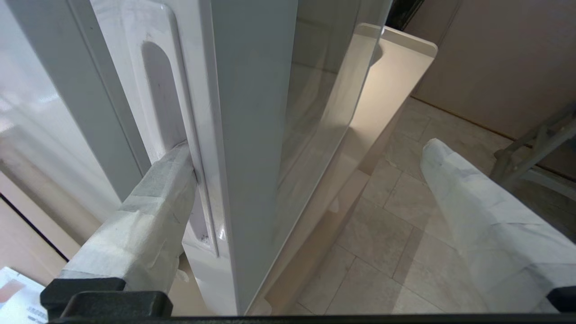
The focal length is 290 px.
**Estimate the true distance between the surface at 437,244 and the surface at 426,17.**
approx 1.38 m

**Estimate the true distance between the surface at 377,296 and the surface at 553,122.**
approx 1.26 m

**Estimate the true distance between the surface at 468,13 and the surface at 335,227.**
approx 1.58 m

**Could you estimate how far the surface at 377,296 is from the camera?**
1.24 m or so.

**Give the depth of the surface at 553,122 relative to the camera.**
Approximately 1.46 m.

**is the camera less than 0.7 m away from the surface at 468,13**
no

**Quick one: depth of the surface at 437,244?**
1.42 m, roughly.

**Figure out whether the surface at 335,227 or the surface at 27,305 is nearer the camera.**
The surface at 27,305 sits closer.

